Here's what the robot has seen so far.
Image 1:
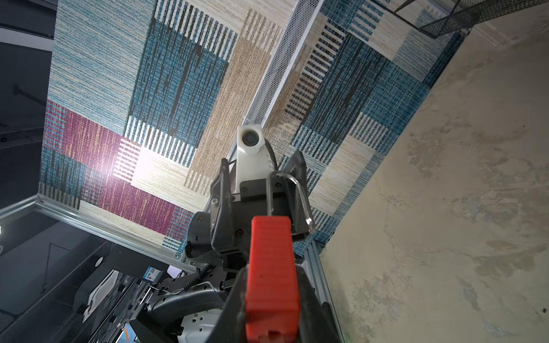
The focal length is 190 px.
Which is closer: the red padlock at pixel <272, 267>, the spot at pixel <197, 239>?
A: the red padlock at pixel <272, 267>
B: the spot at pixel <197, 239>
A
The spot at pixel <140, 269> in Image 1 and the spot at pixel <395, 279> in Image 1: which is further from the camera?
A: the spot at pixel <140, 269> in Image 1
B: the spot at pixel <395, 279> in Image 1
A
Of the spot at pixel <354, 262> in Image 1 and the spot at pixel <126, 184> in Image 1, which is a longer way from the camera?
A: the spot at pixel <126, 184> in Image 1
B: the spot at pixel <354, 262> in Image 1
A
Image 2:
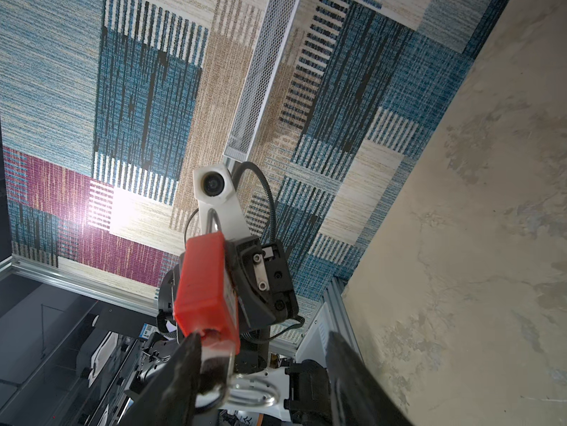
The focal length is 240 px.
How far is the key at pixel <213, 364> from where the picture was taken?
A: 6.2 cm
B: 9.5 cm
B
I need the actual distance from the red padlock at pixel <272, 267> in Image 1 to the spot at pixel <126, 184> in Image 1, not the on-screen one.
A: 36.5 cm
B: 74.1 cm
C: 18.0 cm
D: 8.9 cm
B
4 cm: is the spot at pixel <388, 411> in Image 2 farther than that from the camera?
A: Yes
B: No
A
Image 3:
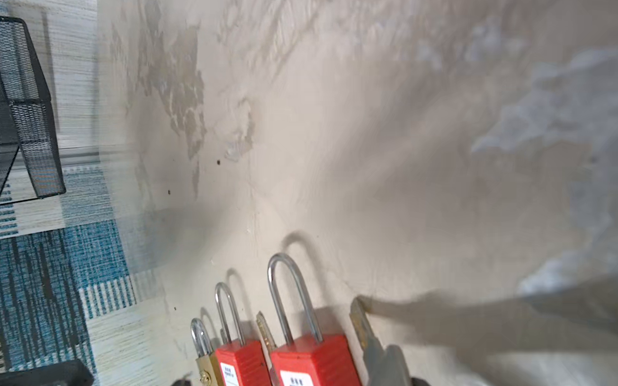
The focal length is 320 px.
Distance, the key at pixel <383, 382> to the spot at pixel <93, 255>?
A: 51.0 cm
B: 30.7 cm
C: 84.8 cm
C
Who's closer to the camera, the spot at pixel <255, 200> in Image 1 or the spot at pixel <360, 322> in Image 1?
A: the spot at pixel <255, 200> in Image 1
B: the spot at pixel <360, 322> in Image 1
A
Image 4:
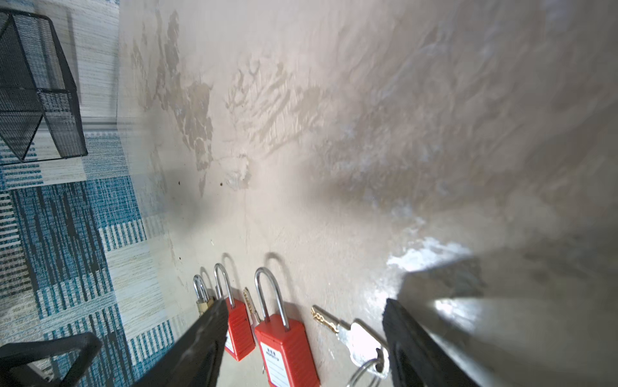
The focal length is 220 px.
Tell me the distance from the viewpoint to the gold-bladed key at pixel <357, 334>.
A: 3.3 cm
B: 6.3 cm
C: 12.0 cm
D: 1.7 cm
C
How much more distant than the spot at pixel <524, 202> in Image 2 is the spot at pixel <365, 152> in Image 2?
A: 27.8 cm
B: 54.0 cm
A
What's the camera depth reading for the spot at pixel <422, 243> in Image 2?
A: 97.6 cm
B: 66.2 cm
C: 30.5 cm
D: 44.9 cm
D
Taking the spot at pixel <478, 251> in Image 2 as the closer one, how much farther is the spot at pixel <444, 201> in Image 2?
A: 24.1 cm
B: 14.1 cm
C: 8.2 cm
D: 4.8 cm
C
